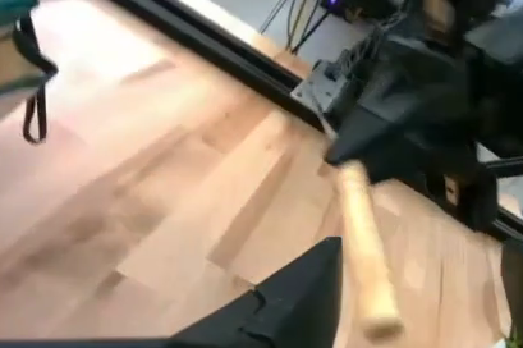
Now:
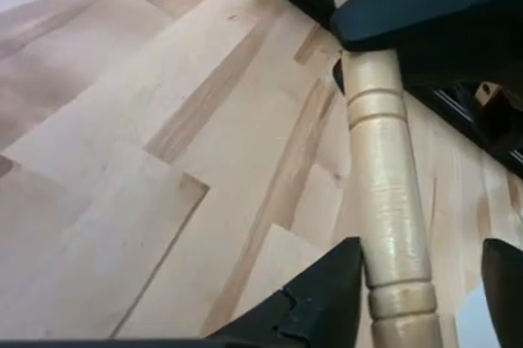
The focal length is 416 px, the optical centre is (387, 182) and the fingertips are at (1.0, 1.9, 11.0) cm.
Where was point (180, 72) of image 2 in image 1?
[231, 195]
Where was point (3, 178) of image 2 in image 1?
[117, 286]
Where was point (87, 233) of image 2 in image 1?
[170, 325]
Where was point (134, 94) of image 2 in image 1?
[199, 216]
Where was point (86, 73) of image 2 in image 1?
[167, 205]
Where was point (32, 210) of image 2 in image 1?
[135, 309]
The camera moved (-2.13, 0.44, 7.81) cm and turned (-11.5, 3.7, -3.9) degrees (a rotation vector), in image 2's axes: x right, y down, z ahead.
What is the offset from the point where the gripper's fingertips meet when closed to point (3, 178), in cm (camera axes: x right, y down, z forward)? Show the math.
Same point in image 1: (117, 286)
Lens distortion: small
Without the rotation = (117, 286) rotated by (11.5, -3.7, 3.9) degrees = (81, 183)
Parallax in x = 81 - 3 = 78 px
Pixels from centre = 81 - 387 = -306 px
Depth = (focal length * move right - pixels from centre * move ahead) / parallax = (416 * (-2.13) - (-306) * 7.81) / 78 = (-886.08 - (-2389.86)) / 78 = 1503.78 / 78 = 19.3 cm
Right of the camera: about -18.1 cm
Down from the camera: about -0.2 cm
From the fingertips = (right, down, depth) - fingertips = (-18.1, -0.2, 19.3) - (1.0, 1.9, 11.0) = (-19.1, -2.1, 8.3) cm
Between the fingers? no
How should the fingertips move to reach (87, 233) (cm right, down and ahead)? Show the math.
Same point in image 1: (170, 325)
Lens distortion: small
Without the rotation = (170, 325) rotated by (11.5, -3.7, 3.9) degrees = (139, 224)
Parallax in x = 139 - 87 = 52 px
Pixels from centre = 139 - 387 = -248 px
Depth = (focal length * move right - pixels from centre * move ahead) / parallax = (416 * (-2.13) - (-248) * 7.81) / 52 = (-886.08 - (-1936.88)) / 52 = 1050.8 / 52 = 20.2 cm
Right of the camera: about -14.8 cm
Down from the camera: about 2.5 cm
From the fingertips = (right, down, depth) - fingertips = (-14.8, 2.5, 20.2) - (1.0, 1.9, 11.0) = (-15.8, 0.6, 9.2) cm
Between the fingers? no
